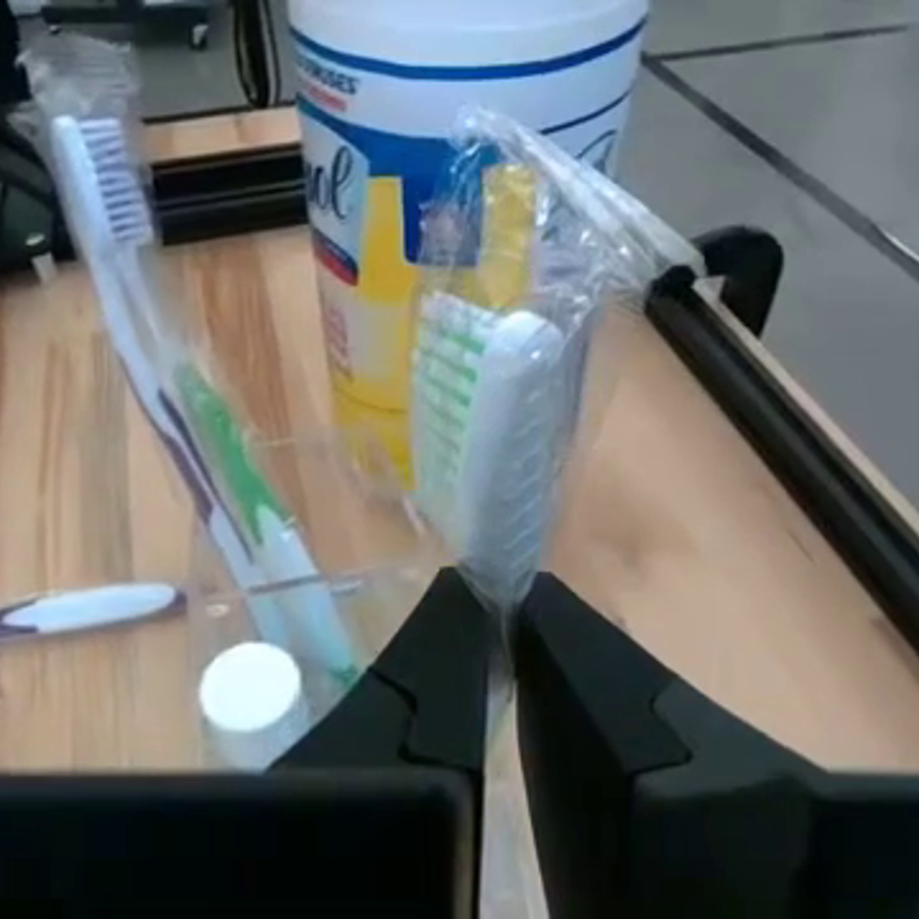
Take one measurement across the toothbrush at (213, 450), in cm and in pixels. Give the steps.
Actual span ≈ 15.5 cm
Edges: (64, 115), (304, 654)
Span in pixels = √((304 − 64)² + (654 − 115)²) = 590 px
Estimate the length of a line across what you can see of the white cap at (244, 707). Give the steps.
Actual span ≈ 2.2 cm
Edges: (201, 716), (302, 697)
Span in pixels = √((302 − 201)² + (716 − 697)²) = 103 px
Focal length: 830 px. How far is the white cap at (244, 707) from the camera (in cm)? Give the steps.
Distance = focal length × actual span ÷ span in pixels = 830 × 2.2 ÷ 103 = 17.7 cm
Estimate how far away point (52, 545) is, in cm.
33.9
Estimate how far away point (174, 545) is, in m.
0.339
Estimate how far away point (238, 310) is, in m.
0.455
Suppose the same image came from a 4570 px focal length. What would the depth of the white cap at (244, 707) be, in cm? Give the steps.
Distance = focal length × actual span ÷ span in pixels = 4570 × 2.2 ÷ 103 = 97.6 cm
